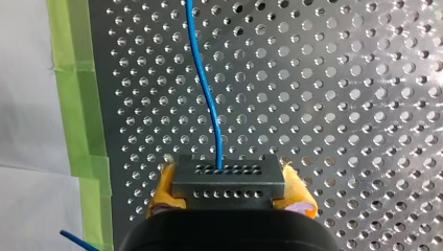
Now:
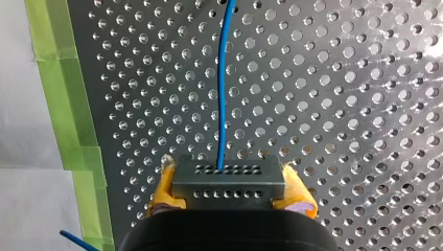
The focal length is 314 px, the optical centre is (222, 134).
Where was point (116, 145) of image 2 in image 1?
[124, 158]
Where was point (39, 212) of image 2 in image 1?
[44, 213]
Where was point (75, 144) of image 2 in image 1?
[85, 153]
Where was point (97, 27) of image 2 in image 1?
[116, 44]
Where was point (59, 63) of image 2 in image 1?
[76, 74]
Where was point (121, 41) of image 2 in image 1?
[138, 60]
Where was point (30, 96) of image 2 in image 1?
[45, 103]
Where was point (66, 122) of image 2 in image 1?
[77, 131]
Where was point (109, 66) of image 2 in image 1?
[124, 82]
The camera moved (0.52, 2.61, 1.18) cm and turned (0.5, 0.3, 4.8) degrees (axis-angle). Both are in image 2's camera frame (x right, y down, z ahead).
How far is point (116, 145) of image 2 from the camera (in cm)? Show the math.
Same point in image 1: (124, 158)
Lens distortion: small
Corrected for the turn = (124, 158) rotated by (-0.5, -0.3, -4.8) degrees = (125, 169)
Parallax in y = 169 - 145 = 24 px
Pixels from centre = 169 - 134 = 35 px
Depth = (focal length × move down - pixels from centre × move ahead) / parallax = (314 × 2.61 - 35 × 1.18) / 24 = (819.54 - 41.3) / 24 = 778.24 / 24 = 32.4 cm
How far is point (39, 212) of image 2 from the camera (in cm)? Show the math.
Same point in image 1: (44, 213)
Lens distortion: small
Corrected for the turn = (44, 213) rotated by (-0.5, -0.3, -4.8) degrees = (49, 231)
Parallax in y = 231 - 212 = 19 px
Pixels from centre = 231 - 134 = 97 px
Depth = (focal length × move down - pixels from centre × move ahead) / parallax = (314 × 2.61 - 97 × 1.18) / 19 = (819.54 - 114.46) / 19 = 705.08 / 19 = 37.1 cm
